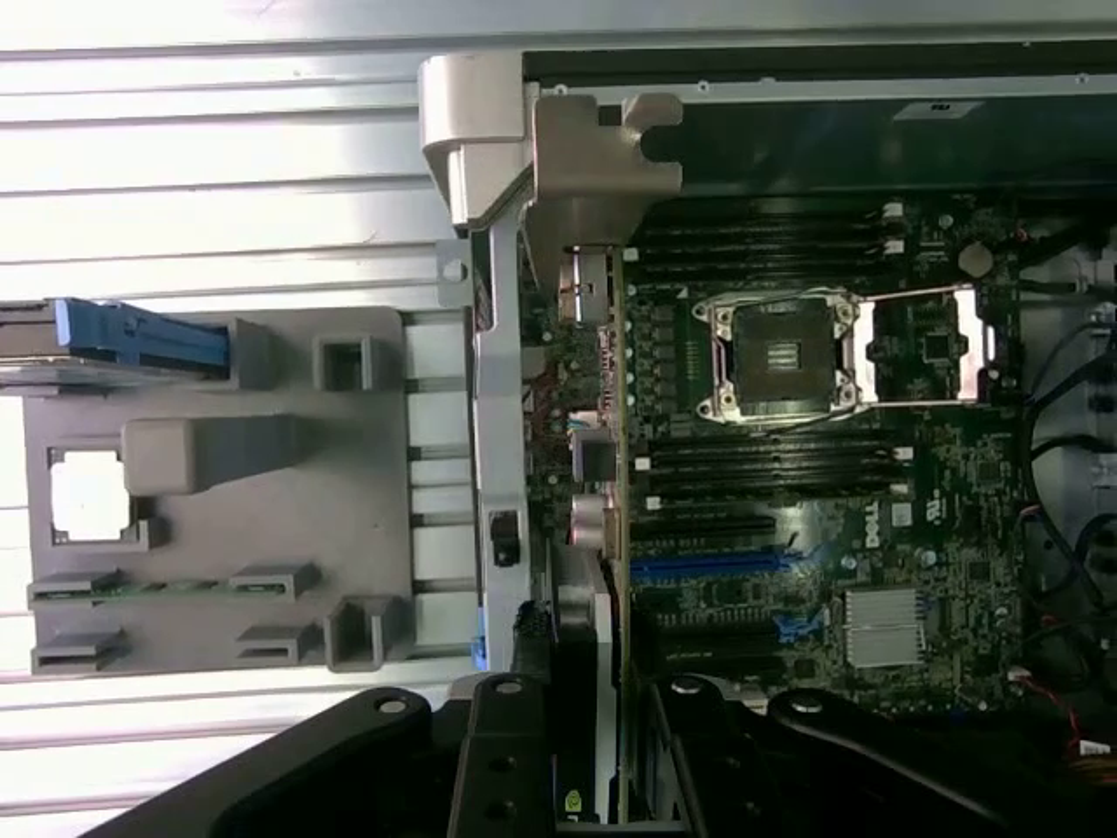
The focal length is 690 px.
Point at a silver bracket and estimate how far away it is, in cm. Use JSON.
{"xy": [596, 182], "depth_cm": 12.1}
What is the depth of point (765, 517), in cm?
39.3
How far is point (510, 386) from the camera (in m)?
0.242
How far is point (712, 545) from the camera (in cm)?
39.4
